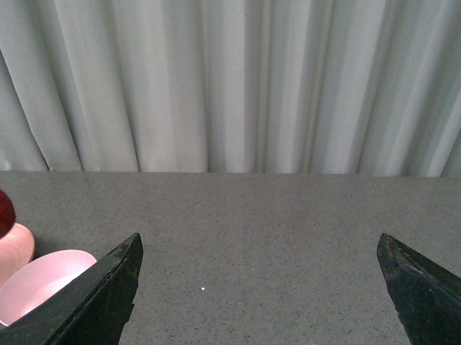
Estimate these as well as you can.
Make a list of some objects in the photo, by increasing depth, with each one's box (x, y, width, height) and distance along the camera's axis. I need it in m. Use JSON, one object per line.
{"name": "pink bowl", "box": [0, 250, 97, 76], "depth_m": 0.412}
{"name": "pink bowl", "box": [0, 223, 35, 65], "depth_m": 0.485}
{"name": "gray curtain", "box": [0, 0, 461, 176], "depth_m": 0.619}

